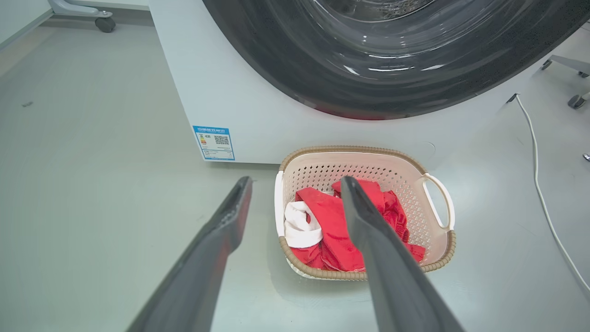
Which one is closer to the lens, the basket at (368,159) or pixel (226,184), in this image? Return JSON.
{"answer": "basket at (368,159)"}
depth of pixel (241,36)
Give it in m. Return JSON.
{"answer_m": 0.286}
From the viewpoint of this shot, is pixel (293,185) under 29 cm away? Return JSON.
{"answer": false}
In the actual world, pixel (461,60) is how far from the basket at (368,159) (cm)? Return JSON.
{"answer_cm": 21.8}
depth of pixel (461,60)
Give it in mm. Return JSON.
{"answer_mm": 326}
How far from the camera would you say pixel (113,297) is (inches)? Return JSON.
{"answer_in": 15.4}
